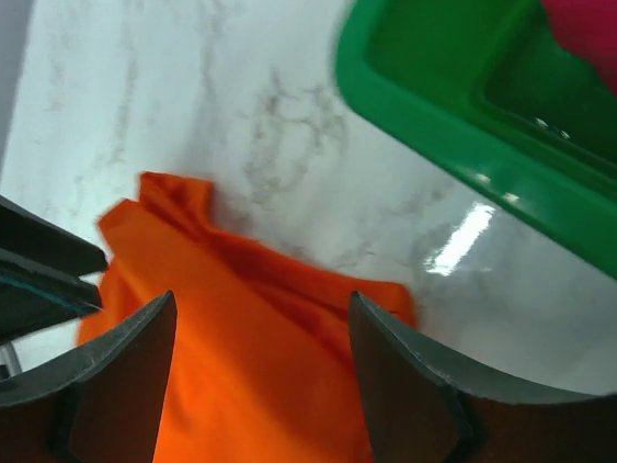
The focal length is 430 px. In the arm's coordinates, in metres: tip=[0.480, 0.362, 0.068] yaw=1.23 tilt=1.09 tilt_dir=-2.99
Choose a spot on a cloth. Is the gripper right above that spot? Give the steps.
Cloth: at (262, 428)
Spot straight below the gripper: (344, 295)
Error right in the image ≈ -0.019 m
Error up in the image ≈ -0.054 m
Image right, in the arm's axes = (cos(yaw), sin(yaw)) = (cos(1.23), sin(1.23)) = (0.334, 0.942)
Image up, in the arm's axes = (-sin(yaw), cos(yaw)) = (-0.942, 0.334)
Move = error right × image right + error up × image up = -0.019 × (0.334, 0.942) + (-0.054) × (-0.942, 0.334) = (0.045, -0.036) m
New position = tip + move = (0.480, 0.362) + (0.045, -0.036) = (0.525, 0.326) m
Length of the move = √(0.045² + (-0.036)²) = 0.058 m
Lined up (within 0.02 m)? 0.058 ≥ 0.02, so no
